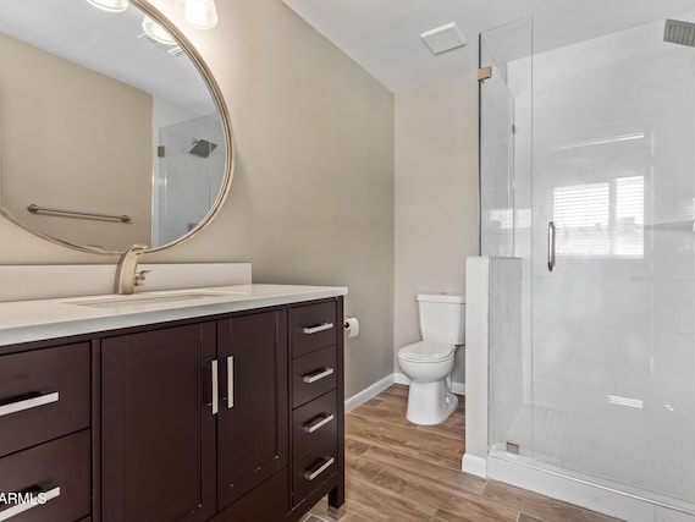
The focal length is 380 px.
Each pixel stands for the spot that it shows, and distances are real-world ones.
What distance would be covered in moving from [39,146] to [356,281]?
188cm

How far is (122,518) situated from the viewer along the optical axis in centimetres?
84

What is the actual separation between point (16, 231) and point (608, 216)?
2.84m

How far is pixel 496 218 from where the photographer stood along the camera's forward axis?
2283mm

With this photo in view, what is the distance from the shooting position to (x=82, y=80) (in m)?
1.29

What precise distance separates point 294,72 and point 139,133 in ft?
3.44

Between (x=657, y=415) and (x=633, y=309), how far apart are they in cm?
57

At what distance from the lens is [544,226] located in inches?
98.5

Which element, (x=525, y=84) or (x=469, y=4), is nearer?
(x=469, y=4)

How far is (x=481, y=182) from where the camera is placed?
2.21 m

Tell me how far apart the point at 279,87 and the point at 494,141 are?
1.31 meters

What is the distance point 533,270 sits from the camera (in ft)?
8.27

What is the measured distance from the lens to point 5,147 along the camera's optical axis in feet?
3.67

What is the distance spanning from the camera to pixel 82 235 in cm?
128

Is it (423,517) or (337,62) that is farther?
(337,62)

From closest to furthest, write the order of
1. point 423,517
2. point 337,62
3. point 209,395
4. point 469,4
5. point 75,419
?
1. point 75,419
2. point 209,395
3. point 423,517
4. point 469,4
5. point 337,62

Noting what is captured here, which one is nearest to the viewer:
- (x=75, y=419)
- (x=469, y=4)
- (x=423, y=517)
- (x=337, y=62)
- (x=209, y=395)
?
(x=75, y=419)

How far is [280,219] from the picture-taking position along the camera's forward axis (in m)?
2.05

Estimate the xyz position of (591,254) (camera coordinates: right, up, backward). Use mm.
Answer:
(1534, 39, -2362)

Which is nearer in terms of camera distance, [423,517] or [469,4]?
[423,517]

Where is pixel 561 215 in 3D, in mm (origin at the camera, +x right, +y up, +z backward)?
(1385, 293, -2439)

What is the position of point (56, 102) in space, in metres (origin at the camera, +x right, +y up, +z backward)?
(-0.94, 0.51, -1.23)

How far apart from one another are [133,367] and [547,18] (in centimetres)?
269
